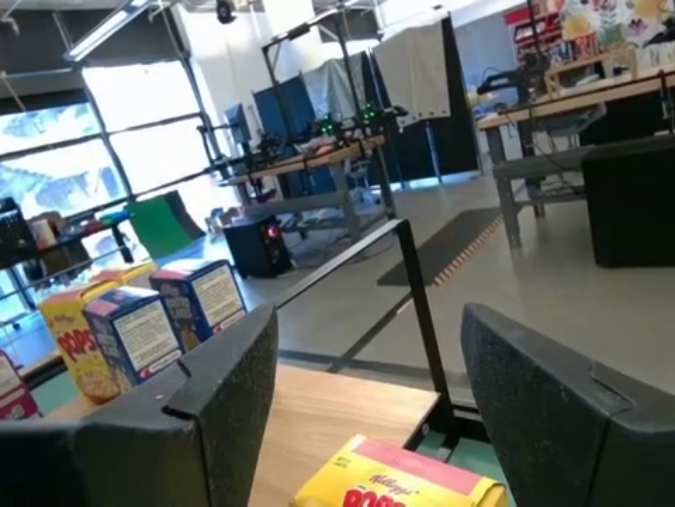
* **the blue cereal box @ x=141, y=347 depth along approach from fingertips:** 8.2 in
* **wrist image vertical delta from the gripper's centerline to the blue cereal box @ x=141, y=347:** 5.3 in down
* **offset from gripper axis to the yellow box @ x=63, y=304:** 10.8 in to the left and 5.6 in down
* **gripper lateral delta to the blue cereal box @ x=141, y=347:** 6.5 in to the left
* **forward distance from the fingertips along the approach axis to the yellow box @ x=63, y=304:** 11.6 in
